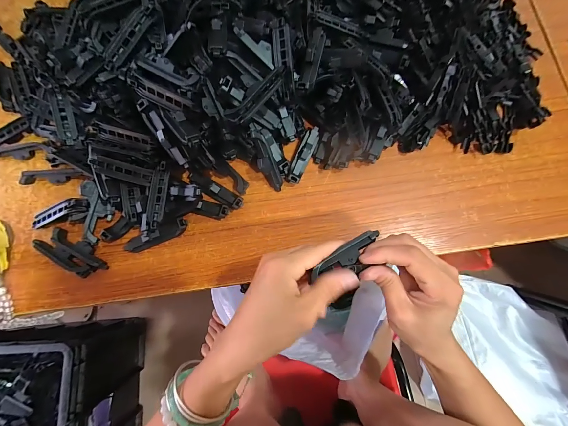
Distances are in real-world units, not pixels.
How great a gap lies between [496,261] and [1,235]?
1.611 m

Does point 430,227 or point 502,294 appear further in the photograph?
point 502,294

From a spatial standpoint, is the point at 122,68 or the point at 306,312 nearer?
the point at 306,312

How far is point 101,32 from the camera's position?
278 millimetres

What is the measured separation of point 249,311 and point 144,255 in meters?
0.172

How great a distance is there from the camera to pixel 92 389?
2.676 feet

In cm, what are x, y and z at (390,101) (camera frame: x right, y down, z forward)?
(12.2, -12.8, 29.6)

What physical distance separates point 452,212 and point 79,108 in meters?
0.461

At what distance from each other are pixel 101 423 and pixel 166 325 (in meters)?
0.264

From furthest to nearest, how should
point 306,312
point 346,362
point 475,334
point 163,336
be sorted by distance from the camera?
point 163,336 > point 475,334 > point 346,362 > point 306,312

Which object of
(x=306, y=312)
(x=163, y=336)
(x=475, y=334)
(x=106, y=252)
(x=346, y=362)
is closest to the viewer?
(x=306, y=312)

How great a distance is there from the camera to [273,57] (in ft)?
0.863

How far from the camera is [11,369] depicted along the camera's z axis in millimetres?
593

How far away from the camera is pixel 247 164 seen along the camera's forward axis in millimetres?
327

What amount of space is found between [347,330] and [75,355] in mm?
575

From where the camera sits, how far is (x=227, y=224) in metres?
0.309

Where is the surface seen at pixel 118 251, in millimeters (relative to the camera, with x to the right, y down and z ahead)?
(-193, 45, 303)

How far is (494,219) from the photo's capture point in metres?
0.308

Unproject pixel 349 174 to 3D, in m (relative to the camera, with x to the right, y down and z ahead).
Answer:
(0.081, -0.047, 0.321)

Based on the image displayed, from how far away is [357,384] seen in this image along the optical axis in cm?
37.7

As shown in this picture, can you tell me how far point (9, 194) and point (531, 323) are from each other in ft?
3.637

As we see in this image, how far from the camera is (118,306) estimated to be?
0.841 meters

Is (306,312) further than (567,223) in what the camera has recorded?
No
